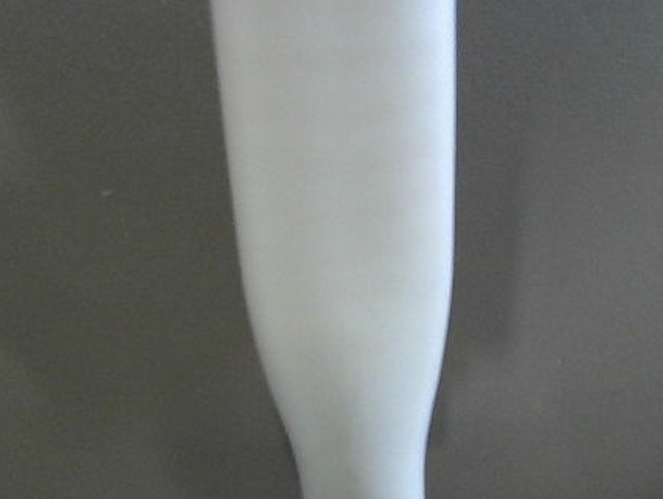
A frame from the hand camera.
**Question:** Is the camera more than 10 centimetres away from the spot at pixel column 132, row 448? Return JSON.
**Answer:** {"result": true}

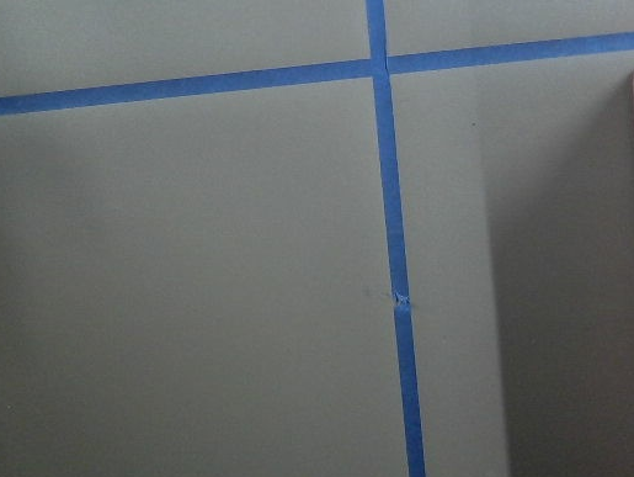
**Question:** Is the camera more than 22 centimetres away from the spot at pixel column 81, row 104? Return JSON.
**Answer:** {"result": true}

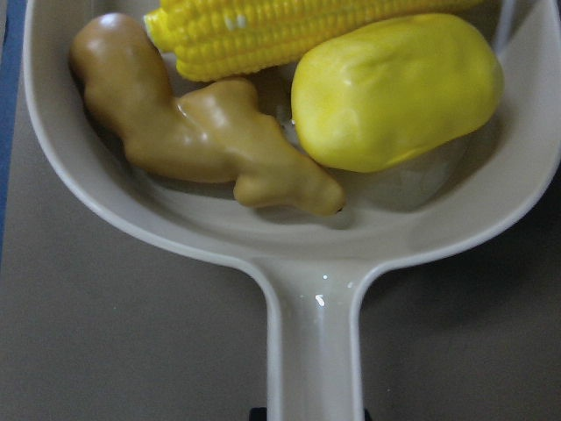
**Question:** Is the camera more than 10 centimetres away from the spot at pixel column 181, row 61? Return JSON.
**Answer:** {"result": true}

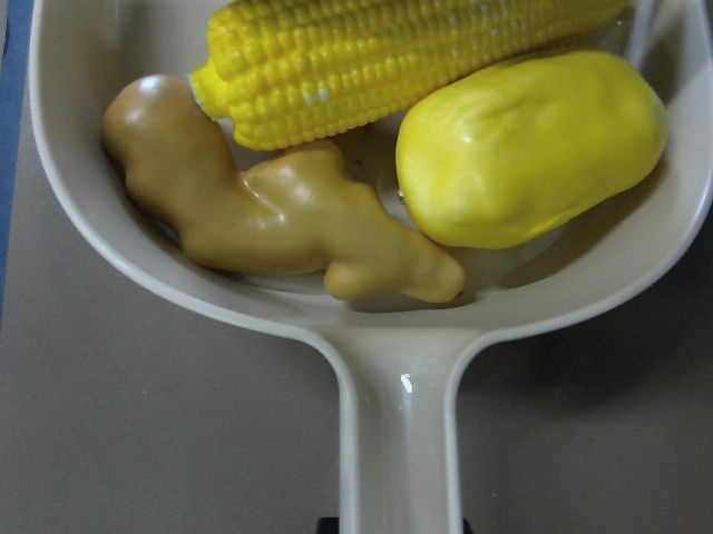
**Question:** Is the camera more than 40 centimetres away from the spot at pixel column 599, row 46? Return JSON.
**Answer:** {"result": false}

